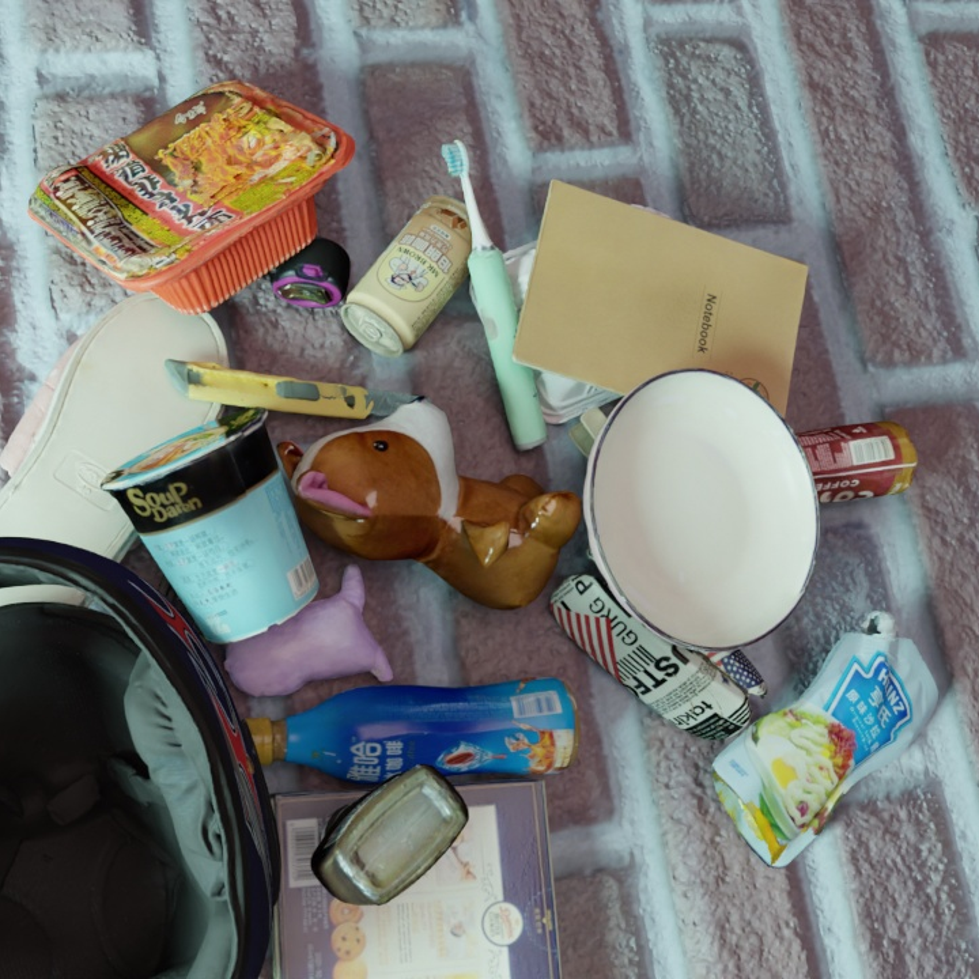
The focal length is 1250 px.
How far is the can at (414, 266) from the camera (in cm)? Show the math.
Edges: (463, 204), (355, 338)
True span ≈ 12.5 cm
Span in the image = √((463 − 355)² + (338 − 204)²) = 172 px
Distance from the camera = focal length × true span ÷ span in the image = 1250 × 12.5 ÷ 172 = 90.8 cm
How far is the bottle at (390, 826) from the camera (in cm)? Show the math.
Edges: (325, 889), (452, 783)
True span ≈ 9.2 cm
Span in the image = √((452 − 325)² + (889 − 783)²) = 165 px
Distance from the camera = focal length × true span ÷ span in the image = 1250 × 9.2 ÷ 165 = 69.7 cm
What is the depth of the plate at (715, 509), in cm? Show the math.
Edges: (701, 370), (701, 650)
True span ≈ 19.1 cm
Span in the image = 650 − 370 = 280 px
Distance from the camera = focal length × true span ÷ span in the image = 1250 × 19.1 ÷ 280 = 85.3 cm
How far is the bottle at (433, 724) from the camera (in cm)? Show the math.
Edges: (252, 739), (576, 722)
True span ≈ 21.4 cm
Span in the image = √((576 − 252)² + (739 − 722)²) = 324 px
Distance from the camera = focal length × true span ÷ span in the image = 1250 × 21.4 ÷ 324 = 82.6 cm
